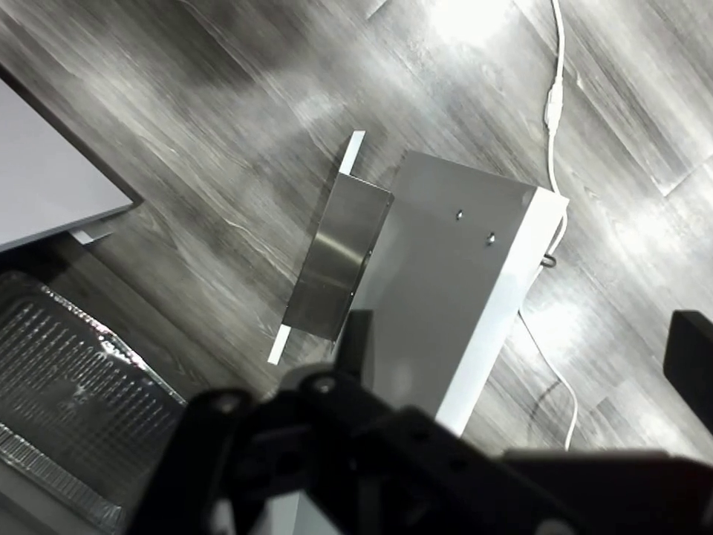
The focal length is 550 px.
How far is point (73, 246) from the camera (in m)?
1.035
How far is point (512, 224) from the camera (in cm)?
28.7
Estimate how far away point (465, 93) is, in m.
1.043
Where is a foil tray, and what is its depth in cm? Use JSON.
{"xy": [57, 396], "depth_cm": 108.2}
